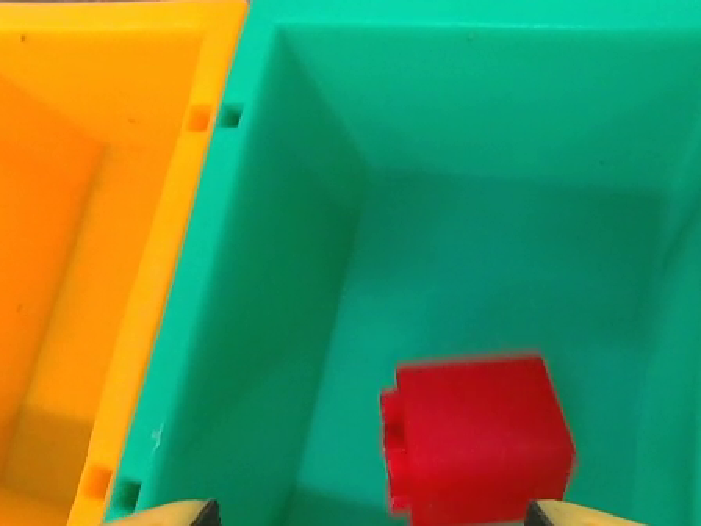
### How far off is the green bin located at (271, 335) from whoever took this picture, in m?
~0.168 meters

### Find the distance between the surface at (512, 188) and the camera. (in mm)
~198 millimeters

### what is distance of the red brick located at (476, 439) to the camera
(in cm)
~14.0 centimeters

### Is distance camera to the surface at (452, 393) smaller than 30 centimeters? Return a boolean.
True

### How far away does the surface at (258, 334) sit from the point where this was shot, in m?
~0.161 meters

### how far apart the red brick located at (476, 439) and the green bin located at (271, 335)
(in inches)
~2.4 inches

